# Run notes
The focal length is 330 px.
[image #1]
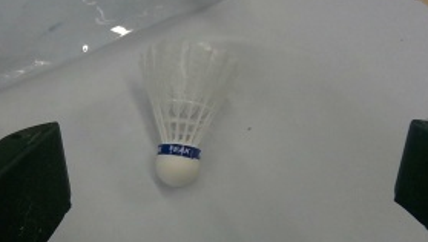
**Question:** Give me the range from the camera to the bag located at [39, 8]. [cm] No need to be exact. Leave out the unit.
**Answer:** 27

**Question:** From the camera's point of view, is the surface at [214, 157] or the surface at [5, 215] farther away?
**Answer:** surface at [214, 157]

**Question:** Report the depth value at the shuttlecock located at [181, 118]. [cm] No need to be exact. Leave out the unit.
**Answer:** 19

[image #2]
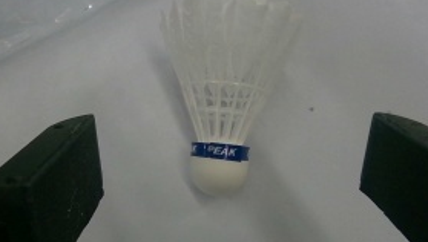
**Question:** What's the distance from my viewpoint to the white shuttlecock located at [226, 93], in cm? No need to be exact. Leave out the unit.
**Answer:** 13

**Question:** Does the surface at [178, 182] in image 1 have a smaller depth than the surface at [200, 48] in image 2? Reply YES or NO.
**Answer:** NO

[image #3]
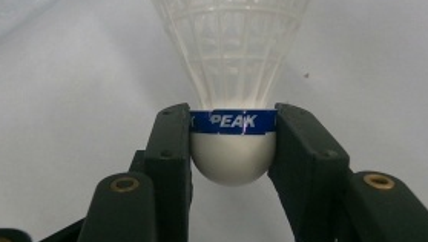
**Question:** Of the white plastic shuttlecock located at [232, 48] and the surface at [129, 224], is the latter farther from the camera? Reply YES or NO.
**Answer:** NO

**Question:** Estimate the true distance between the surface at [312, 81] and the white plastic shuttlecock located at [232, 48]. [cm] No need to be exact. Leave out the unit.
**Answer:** 7

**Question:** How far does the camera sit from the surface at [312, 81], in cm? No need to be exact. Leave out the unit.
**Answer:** 15

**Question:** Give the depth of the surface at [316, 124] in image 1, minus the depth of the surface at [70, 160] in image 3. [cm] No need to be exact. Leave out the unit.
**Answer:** 8

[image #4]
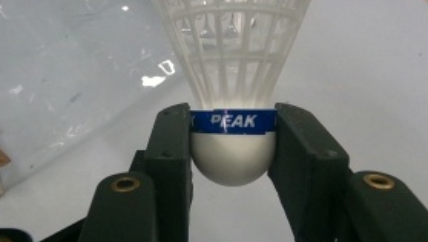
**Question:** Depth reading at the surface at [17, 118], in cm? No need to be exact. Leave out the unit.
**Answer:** 26

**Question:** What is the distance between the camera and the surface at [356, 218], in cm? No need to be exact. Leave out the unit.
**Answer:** 7

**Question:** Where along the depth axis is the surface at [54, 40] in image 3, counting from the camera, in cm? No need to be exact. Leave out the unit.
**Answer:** 17

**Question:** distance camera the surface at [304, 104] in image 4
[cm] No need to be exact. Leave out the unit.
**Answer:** 25

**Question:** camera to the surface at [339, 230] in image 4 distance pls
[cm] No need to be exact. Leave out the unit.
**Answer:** 8

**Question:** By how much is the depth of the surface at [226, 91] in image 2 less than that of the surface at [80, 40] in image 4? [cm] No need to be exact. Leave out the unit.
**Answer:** 17

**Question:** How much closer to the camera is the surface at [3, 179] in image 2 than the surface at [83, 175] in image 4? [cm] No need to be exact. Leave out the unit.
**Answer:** 18

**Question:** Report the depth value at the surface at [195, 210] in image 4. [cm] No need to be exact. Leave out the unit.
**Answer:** 22

